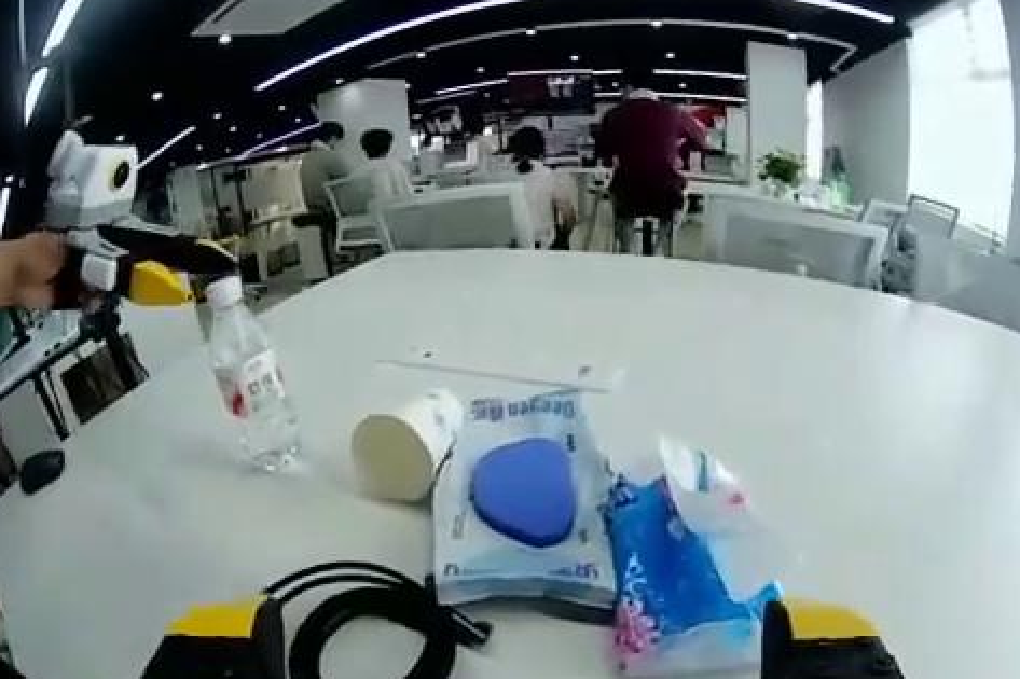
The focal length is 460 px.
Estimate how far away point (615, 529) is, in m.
0.272
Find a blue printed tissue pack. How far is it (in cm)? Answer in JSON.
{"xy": [697, 561], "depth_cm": 22.5}
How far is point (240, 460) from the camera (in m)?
0.410
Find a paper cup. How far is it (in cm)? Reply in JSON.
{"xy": [400, 447], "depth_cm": 32.8}
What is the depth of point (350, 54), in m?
4.004
